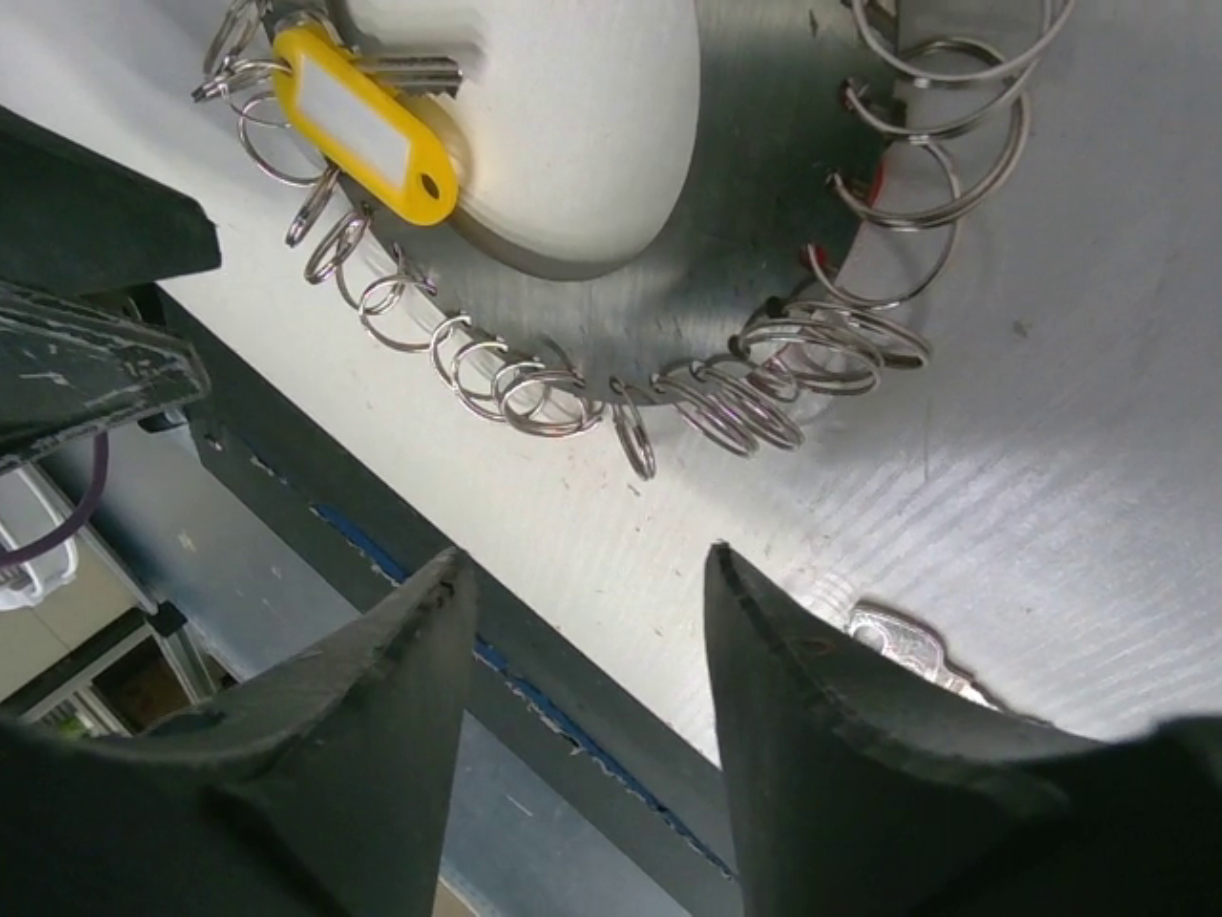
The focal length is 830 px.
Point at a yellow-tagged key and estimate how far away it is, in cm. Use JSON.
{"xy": [348, 115], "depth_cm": 16.5}
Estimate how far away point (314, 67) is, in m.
0.16
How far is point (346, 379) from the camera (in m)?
0.25
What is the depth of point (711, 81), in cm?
11.4
